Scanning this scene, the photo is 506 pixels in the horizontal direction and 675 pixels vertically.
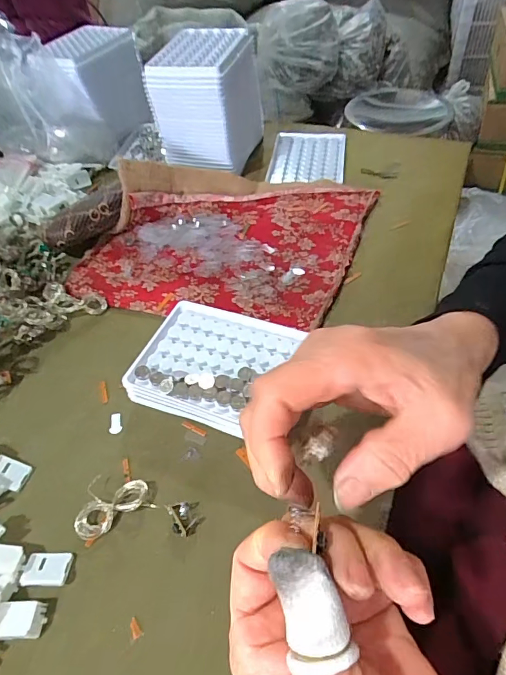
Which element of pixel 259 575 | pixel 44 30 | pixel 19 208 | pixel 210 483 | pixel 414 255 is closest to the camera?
pixel 259 575

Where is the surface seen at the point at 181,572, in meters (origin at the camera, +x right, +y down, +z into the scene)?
(-0.045, 0.147, 0.277)

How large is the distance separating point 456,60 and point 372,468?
275.0cm

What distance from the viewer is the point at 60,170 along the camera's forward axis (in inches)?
22.94

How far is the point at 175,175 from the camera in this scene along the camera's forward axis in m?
0.52

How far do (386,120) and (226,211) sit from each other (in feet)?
2.93

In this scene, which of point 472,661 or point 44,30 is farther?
point 44,30

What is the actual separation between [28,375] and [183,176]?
28.1cm

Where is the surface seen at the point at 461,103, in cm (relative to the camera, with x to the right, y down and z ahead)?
(76.2, -85.4, 162.1)

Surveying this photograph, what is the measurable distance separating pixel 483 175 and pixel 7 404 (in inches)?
72.29

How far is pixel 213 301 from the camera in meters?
0.42

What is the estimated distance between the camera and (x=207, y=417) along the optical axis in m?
0.33

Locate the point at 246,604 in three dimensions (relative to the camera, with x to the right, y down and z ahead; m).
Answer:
(-0.003, 0.113, 0.188)

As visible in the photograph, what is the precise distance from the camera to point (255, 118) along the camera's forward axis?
611 mm

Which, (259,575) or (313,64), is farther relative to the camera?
(313,64)

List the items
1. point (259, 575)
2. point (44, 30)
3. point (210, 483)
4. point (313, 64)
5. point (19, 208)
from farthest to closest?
point (313, 64) > point (44, 30) > point (19, 208) > point (210, 483) > point (259, 575)

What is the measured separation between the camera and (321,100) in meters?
1.57

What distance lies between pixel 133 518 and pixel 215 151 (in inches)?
16.93

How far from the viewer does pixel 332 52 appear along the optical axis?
1468 mm

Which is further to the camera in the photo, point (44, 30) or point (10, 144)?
point (44, 30)

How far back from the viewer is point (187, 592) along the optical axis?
0.887ft

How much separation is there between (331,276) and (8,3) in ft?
3.10

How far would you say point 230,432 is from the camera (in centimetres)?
32.6
